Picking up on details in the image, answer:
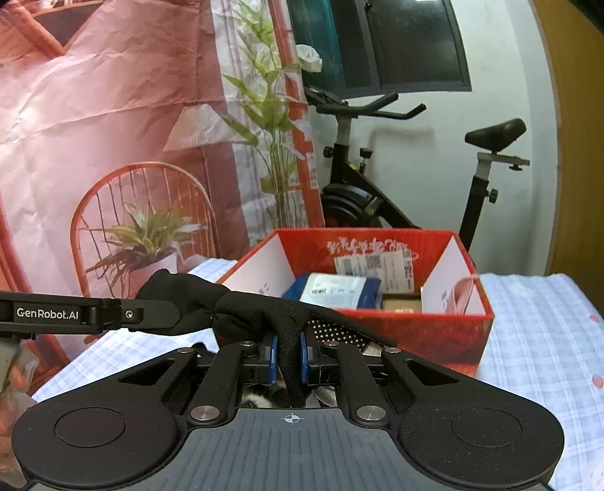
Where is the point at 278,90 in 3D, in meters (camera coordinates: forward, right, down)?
(0.858, -0.037, -0.612)

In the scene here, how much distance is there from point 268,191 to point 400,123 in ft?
2.456

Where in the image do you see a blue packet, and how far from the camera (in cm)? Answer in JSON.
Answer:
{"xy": [336, 291], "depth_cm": 40.7}

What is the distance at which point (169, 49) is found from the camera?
54.1 cm

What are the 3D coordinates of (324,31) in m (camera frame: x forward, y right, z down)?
(1.279, 0.214, -1.424)

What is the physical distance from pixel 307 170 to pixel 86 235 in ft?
2.630

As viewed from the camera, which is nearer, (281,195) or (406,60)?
(281,195)

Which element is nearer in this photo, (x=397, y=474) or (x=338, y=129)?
(x=397, y=474)

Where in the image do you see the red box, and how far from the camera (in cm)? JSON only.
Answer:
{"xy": [434, 332], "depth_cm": 22.2}

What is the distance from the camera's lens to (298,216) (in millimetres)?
1050

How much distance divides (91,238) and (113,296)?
15.0cm

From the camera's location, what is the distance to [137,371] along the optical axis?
71 mm

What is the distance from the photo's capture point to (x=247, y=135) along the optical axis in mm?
813

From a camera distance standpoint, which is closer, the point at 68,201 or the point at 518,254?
the point at 68,201

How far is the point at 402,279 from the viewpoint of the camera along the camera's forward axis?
17.36 inches

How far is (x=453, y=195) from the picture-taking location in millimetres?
1097

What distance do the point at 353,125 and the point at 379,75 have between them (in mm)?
340

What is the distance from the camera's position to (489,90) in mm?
793

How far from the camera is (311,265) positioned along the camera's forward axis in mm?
495

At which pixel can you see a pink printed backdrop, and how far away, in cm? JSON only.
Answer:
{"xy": [94, 132], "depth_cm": 47.3}
